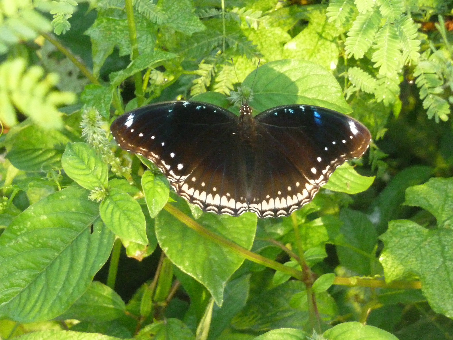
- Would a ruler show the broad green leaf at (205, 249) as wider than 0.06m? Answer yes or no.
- no
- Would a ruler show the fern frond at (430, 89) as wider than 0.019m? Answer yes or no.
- no
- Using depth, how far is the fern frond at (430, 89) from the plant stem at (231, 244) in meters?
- 0.091m
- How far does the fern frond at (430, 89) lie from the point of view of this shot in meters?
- 0.224m
